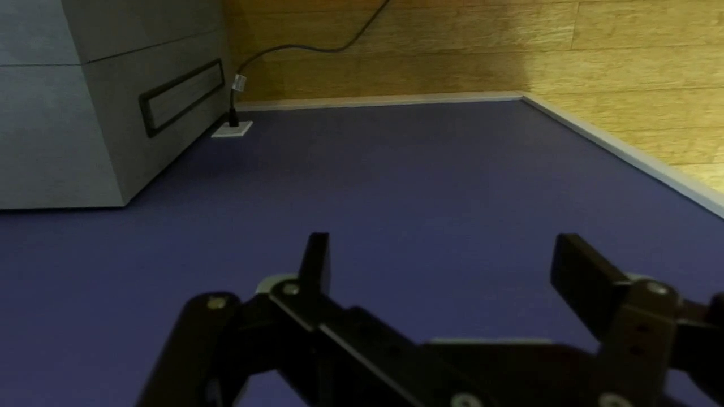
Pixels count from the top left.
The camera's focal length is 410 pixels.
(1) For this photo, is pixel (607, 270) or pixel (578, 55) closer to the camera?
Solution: Pixel (607, 270).
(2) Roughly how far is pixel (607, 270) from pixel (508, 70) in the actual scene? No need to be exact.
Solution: 1.4 m.
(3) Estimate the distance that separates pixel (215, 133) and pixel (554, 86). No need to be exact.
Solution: 1.1 m.
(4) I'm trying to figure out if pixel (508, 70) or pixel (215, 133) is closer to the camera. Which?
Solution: Pixel (215, 133).
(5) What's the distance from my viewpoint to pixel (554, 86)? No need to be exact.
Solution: 1.4 m.
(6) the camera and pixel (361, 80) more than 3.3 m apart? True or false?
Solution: False.
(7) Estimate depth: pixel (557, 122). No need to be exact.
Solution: 1.1 m.
